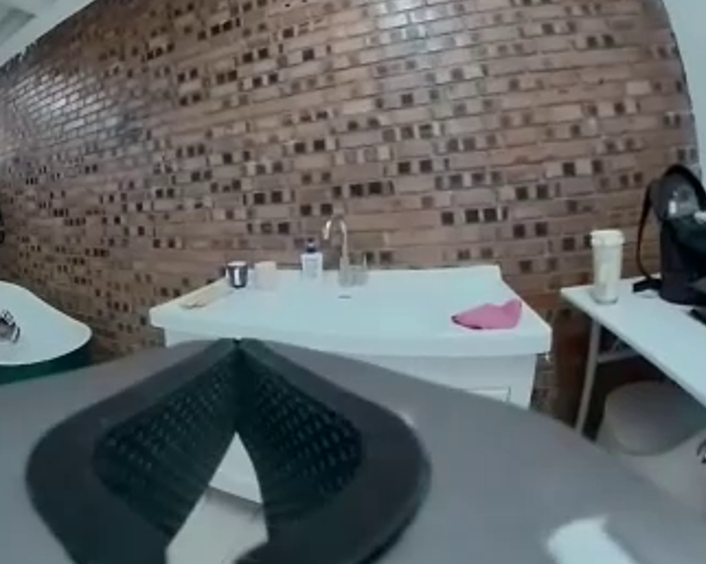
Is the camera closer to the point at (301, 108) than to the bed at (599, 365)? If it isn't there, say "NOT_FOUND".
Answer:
NOT_FOUND
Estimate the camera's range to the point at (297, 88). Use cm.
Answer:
110.6
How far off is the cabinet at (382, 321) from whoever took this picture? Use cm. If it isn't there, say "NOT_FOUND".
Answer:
89.9
